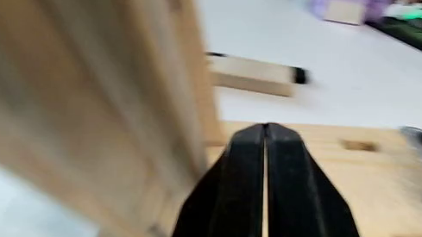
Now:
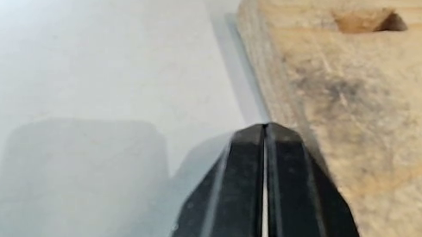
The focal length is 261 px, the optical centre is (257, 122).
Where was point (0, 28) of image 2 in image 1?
out of view
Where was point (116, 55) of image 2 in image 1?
out of view
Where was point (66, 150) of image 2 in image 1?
out of view
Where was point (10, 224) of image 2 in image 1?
out of view
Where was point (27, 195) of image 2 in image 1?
out of view
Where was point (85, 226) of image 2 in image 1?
out of view
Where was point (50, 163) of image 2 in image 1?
out of view
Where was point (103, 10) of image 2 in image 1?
out of view
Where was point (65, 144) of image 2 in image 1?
out of view
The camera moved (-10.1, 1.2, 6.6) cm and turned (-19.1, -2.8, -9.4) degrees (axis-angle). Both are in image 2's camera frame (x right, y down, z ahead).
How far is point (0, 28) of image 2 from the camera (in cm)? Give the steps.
Same point in image 1: out of view, so can't triangulate
Estimated depth ~ 10.2 cm
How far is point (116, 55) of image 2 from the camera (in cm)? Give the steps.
Same point in image 1: out of view, so can't triangulate
Estimated depth ~ 11.0 cm
